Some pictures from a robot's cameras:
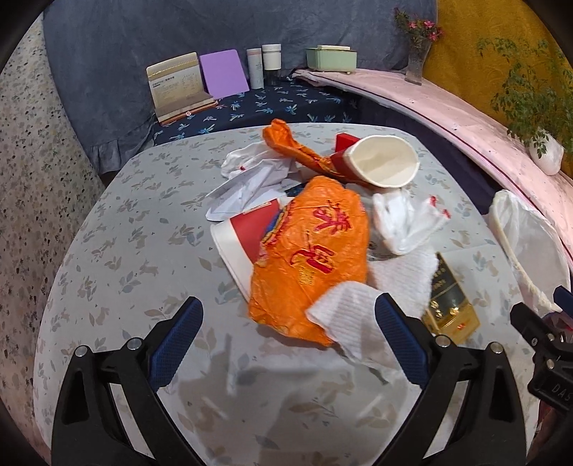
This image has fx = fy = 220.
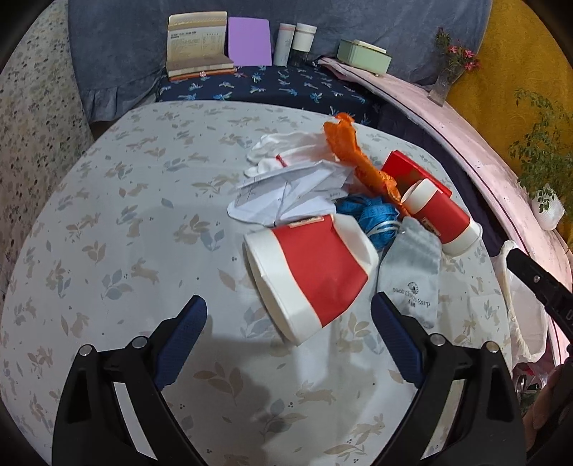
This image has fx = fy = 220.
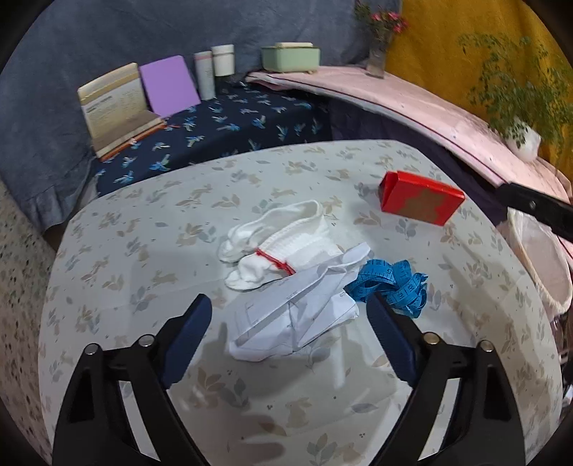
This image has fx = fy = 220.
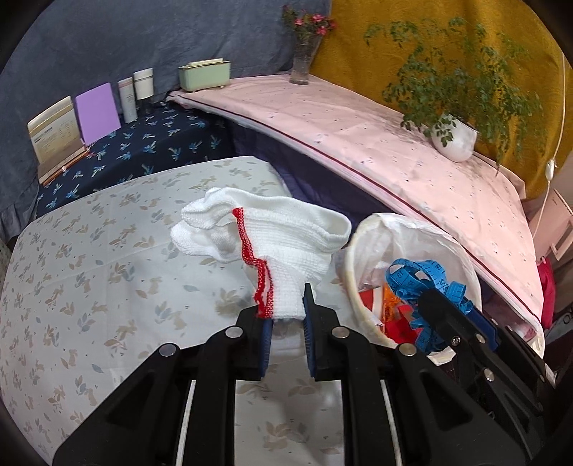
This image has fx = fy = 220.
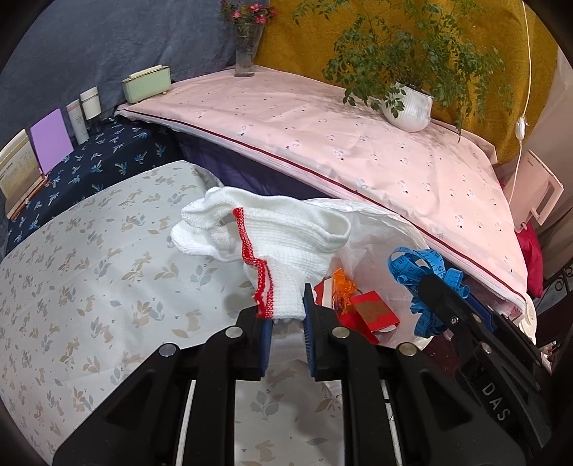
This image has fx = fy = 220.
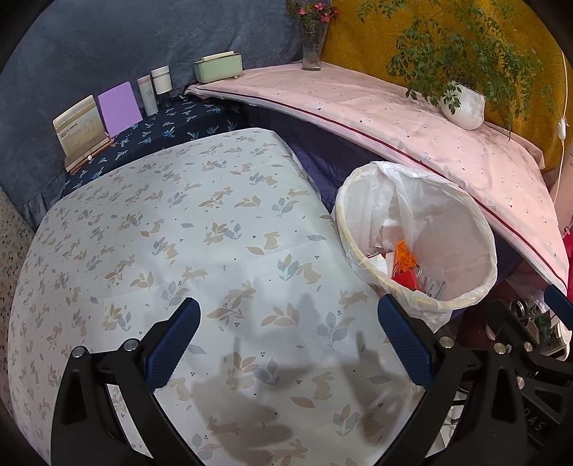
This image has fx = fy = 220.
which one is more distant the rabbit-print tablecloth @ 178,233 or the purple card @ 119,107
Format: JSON {"value": "purple card"}
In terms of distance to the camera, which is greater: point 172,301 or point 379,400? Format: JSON {"value": "point 172,301"}
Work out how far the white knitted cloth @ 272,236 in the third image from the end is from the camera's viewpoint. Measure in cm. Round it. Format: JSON {"value_cm": 10}
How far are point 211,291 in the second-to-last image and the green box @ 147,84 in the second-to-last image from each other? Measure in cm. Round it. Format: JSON {"value_cm": 82}
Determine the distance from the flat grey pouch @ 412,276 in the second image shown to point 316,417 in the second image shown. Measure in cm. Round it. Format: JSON {"value_cm": 15}
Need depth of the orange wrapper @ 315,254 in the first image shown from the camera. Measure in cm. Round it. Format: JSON {"value_cm": 17}
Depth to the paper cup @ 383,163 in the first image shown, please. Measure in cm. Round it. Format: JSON {"value_cm": 19}
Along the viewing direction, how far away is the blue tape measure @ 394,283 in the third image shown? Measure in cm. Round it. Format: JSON {"value_cm": 15}
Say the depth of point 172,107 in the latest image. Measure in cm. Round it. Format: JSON {"value_cm": 76}
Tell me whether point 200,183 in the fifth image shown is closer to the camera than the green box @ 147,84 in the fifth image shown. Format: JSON {"value": true}
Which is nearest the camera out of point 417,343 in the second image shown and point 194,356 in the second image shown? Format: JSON {"value": "point 417,343 in the second image shown"}
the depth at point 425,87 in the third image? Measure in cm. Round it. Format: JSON {"value_cm": 78}
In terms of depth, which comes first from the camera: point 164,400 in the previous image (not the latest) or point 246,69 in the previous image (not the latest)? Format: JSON {"value": "point 164,400 in the previous image (not the latest)"}
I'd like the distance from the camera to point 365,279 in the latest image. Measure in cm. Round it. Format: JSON {"value_cm": 20}
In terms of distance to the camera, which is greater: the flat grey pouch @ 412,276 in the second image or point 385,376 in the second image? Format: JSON {"value": "flat grey pouch @ 412,276 in the second image"}
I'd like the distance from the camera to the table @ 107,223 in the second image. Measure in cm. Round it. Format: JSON {"value_cm": 17}
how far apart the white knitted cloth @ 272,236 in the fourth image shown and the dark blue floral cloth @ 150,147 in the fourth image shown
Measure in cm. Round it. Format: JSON {"value_cm": 61}
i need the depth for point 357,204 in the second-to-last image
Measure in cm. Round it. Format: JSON {"value_cm": 32}
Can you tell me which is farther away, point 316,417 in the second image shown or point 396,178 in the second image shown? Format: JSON {"value": "point 396,178 in the second image shown"}
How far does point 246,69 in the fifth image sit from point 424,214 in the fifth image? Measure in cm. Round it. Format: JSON {"value_cm": 98}
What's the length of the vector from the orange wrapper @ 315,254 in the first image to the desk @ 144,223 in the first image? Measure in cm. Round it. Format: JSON {"value_cm": 24}
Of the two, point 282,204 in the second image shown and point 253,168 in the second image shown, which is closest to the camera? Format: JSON {"value": "point 282,204 in the second image shown"}
